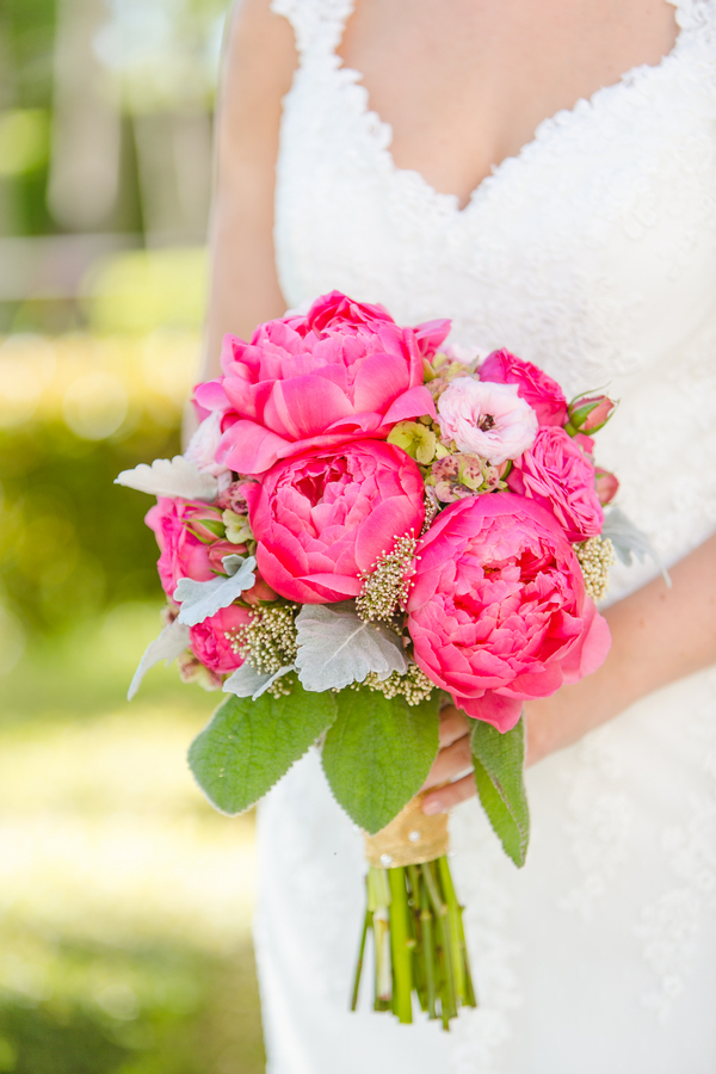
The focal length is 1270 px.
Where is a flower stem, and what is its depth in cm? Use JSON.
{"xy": [444, 945], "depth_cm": 70.8}
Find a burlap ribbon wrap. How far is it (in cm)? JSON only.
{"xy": [408, 838], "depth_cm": 70.0}
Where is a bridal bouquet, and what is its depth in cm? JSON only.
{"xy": [380, 591], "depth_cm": 57.4}
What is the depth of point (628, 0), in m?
0.786
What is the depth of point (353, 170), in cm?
83.2
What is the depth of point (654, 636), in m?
0.771
